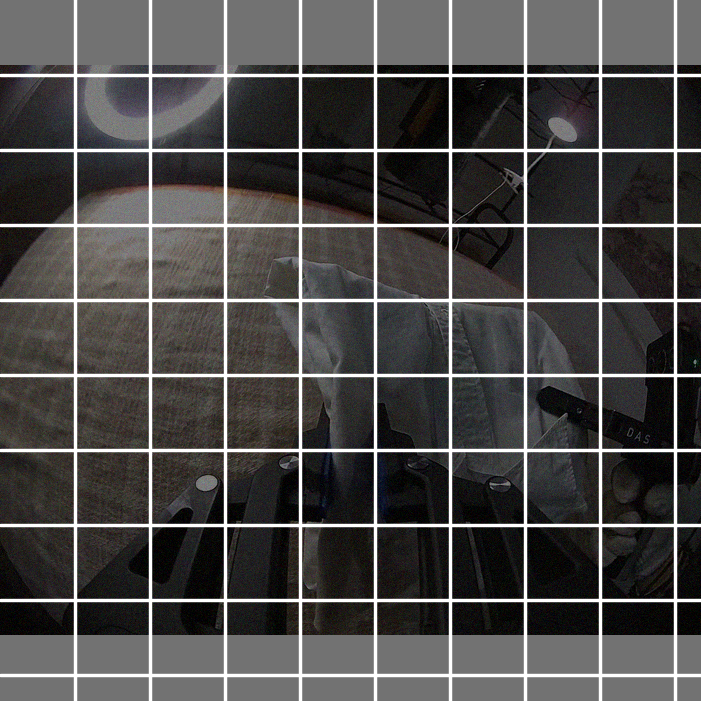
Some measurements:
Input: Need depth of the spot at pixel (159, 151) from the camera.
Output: Around 568 mm.
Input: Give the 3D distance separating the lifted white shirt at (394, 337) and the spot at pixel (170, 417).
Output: Around 157 mm.
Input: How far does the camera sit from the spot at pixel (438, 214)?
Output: Around 977 mm.
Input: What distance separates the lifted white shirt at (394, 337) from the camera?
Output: Around 152 mm.
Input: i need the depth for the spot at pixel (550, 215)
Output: Around 1052 mm.
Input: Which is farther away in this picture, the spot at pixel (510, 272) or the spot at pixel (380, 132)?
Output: The spot at pixel (510, 272).
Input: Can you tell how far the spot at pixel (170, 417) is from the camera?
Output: Around 148 mm.
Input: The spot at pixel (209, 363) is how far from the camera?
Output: Around 184 mm.
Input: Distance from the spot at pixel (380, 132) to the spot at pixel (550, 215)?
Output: Around 996 mm.
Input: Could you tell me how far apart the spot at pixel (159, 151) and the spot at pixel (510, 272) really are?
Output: Around 1791 mm.
